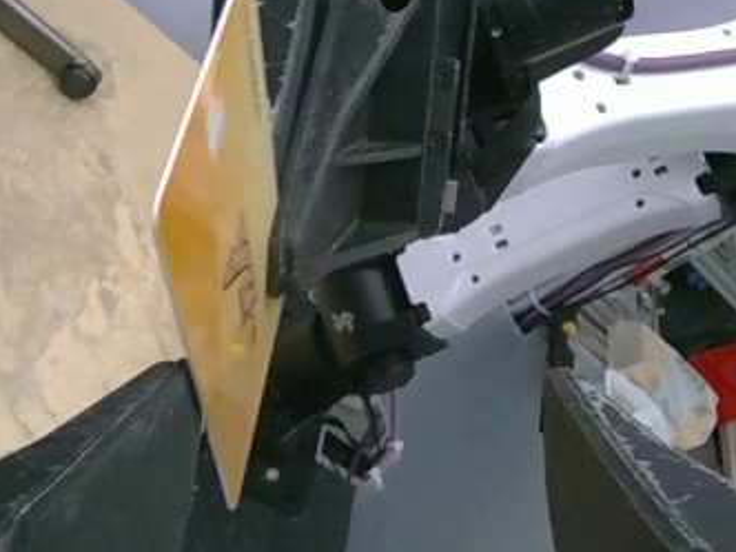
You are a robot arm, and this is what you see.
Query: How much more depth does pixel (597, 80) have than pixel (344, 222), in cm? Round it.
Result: 21 cm
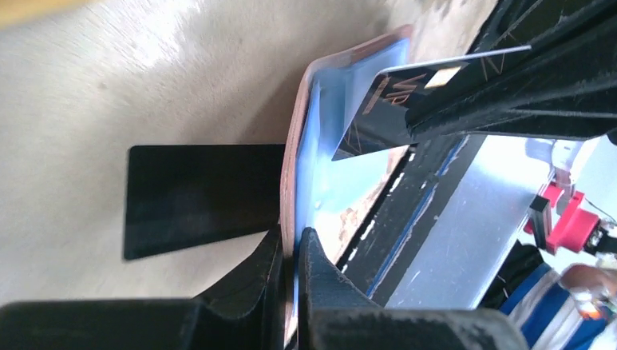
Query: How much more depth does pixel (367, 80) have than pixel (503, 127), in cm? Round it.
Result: 3 cm
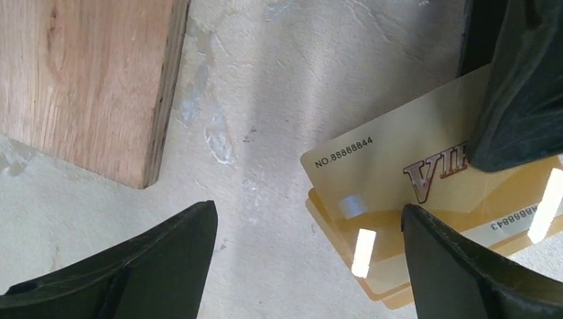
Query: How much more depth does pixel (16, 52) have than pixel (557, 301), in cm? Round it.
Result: 15 cm
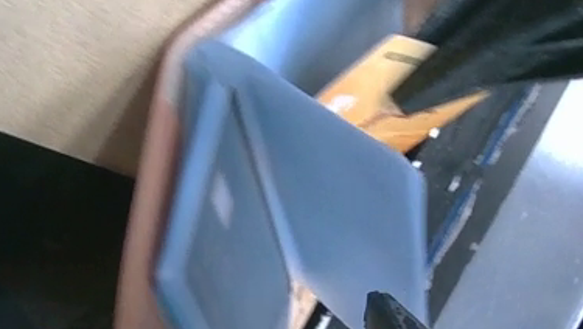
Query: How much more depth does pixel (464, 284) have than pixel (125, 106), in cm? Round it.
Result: 22 cm
